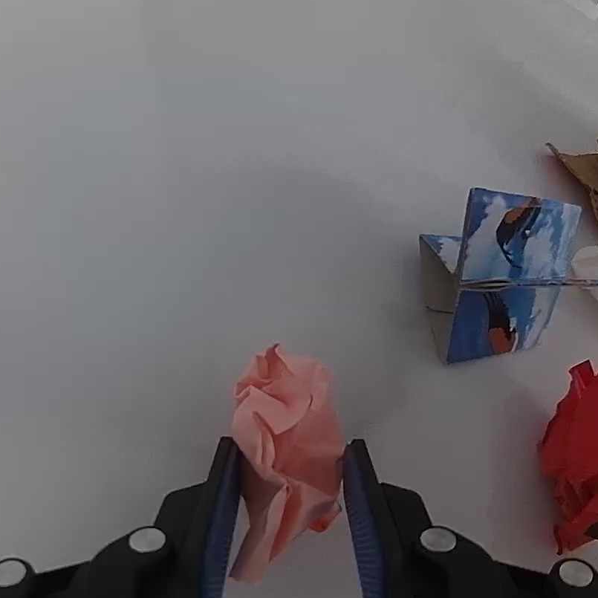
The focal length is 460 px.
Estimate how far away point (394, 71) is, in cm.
20.4
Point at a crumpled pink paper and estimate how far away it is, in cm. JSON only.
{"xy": [287, 440], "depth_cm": 11.0}
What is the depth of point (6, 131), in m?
0.167
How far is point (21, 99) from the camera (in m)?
0.173
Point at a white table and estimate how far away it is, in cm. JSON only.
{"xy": [1, 236], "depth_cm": 15.2}
